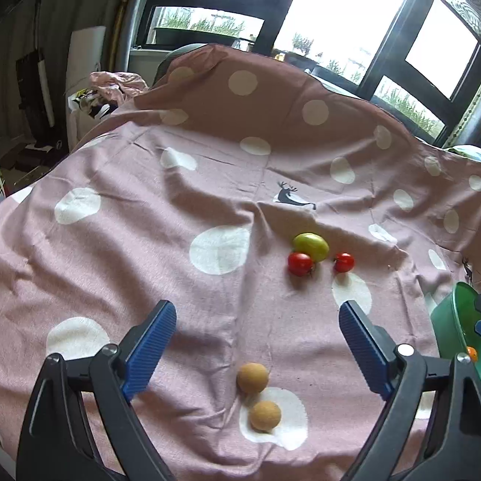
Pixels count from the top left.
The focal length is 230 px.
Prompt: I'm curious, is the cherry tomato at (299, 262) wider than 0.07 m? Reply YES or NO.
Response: NO

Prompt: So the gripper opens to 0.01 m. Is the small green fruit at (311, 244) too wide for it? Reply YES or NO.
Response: YES

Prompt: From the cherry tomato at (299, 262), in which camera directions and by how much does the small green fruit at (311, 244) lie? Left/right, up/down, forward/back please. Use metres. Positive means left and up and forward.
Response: -0.018, 0.021, 0.014

